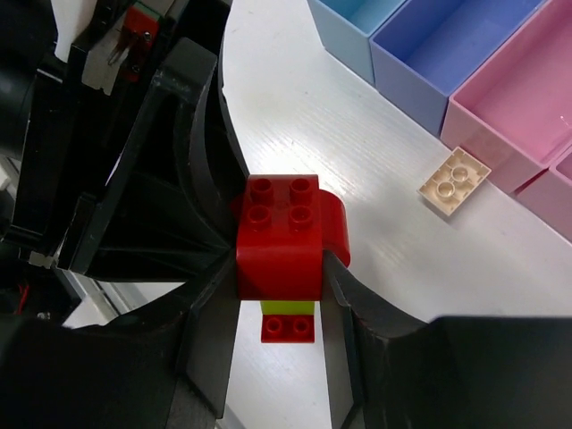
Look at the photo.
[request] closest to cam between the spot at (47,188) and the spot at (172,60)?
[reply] The spot at (172,60)
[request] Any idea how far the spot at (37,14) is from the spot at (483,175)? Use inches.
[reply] 10.8 in
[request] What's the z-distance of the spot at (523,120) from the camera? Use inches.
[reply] 11.0 in
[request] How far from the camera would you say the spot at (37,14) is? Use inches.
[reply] 3.7 in
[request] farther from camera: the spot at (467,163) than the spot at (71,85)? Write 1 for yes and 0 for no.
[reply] 1
